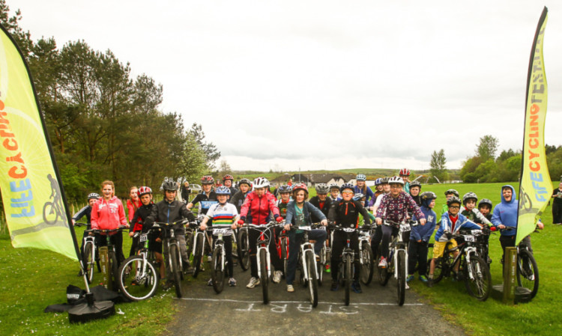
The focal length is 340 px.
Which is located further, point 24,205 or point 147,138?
point 147,138

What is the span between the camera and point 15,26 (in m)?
20.1

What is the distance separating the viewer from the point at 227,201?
789 centimetres

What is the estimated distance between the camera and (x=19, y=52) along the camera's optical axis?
5.00m

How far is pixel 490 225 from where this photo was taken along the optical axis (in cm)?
684

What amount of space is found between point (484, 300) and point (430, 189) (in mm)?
56864

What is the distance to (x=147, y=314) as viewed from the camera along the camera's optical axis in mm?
5750

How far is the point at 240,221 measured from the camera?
688cm

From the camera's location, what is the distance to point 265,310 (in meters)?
6.04

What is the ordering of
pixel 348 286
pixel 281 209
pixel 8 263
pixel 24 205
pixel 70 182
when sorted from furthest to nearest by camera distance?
pixel 70 182 → pixel 8 263 → pixel 281 209 → pixel 348 286 → pixel 24 205

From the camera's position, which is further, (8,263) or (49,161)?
(8,263)

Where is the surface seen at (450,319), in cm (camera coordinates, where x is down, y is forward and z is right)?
(251, 562, 281)

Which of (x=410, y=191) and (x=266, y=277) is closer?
(x=266, y=277)

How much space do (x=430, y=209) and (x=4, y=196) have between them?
8152 mm

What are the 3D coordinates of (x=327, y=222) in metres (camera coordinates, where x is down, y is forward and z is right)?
(1.09, 6.77, 0.93)

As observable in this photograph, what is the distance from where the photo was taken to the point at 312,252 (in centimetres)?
627

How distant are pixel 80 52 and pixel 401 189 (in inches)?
1056

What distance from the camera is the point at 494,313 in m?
5.77

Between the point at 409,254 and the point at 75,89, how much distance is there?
89.3ft

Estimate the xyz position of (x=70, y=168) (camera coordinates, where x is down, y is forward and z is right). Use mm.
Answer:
(0, 22531, -14015)

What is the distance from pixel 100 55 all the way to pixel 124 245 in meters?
19.6

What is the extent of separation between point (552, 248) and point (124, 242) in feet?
51.6

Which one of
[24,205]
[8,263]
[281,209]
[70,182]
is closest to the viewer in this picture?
[24,205]
